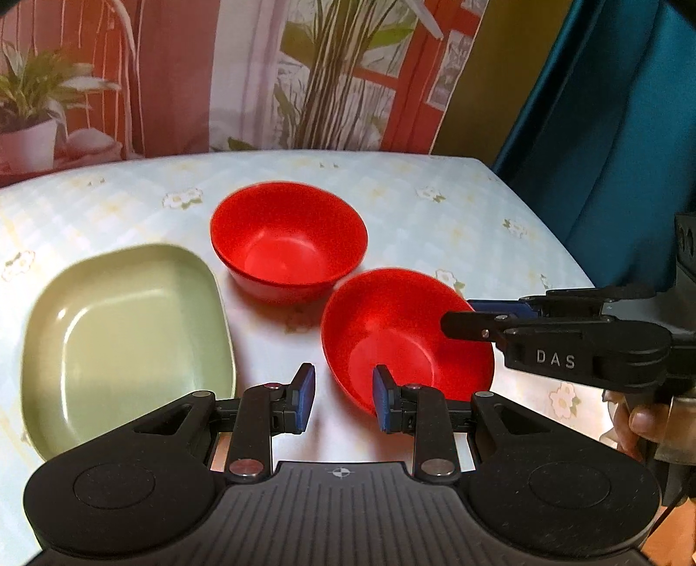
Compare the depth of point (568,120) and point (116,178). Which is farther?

That's point (568,120).

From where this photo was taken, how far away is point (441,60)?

39 centimetres, roughly.

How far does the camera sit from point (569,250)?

I'd estimate 44 centimetres.

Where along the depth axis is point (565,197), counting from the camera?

43 centimetres, roughly.

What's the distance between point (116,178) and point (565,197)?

They're about 66 centimetres apart.

